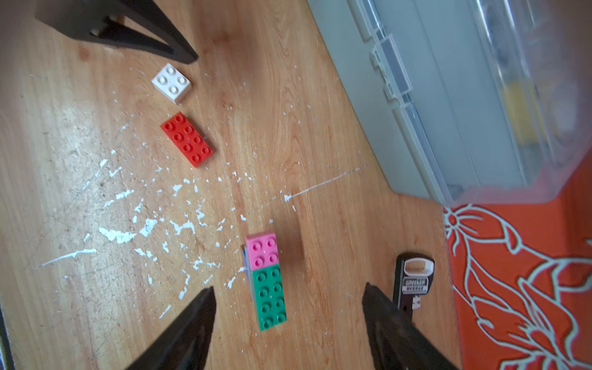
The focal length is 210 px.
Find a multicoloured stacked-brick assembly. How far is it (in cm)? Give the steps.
Pixel: (260, 252)
Endpoints: (249, 283), (281, 278)
Size in the image = sqrt((281 - 249)^2 + (283 - 278)^2) = 32 px
Physical size: about 3.5 cm
Depth = focal length * physical size / size in the image = 210 * 3.5 / 32 = 23.0 cm
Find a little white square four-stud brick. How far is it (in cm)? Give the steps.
Pixel: (169, 81)
Endpoints: (163, 93), (181, 73)
Size in the image = sqrt((181 - 163)^2 + (93 - 73)^2) = 27 px
Physical size: about 3.3 cm
Depth = focal length * physical size / size in the image = 210 * 3.3 / 27 = 25.7 cm
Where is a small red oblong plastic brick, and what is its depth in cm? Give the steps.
Pixel: (182, 133)
Endpoints: (177, 147), (196, 131)
Size in the image = sqrt((196 - 177)^2 + (147 - 131)^2) = 25 px
Physical size: about 3.2 cm
Depth = focal length * physical size / size in the image = 210 * 3.2 / 25 = 26.9 cm
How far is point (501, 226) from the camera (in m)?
0.404
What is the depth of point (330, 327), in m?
0.365
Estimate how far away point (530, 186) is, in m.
0.232
